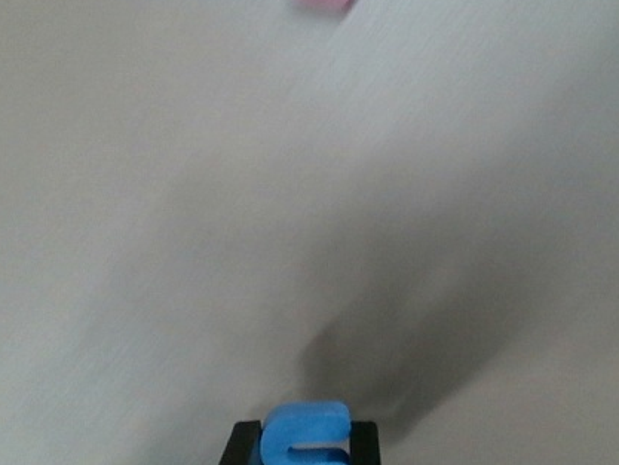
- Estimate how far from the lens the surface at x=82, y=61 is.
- The surface at x=82, y=61 sits about 16.7 cm away.
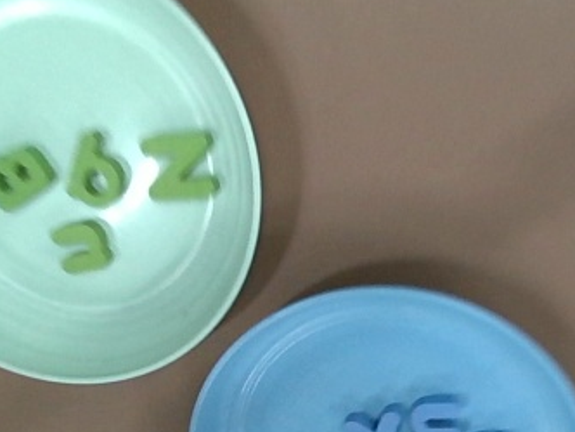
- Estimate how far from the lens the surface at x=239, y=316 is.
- The surface at x=239, y=316 sits about 32.3 cm away.
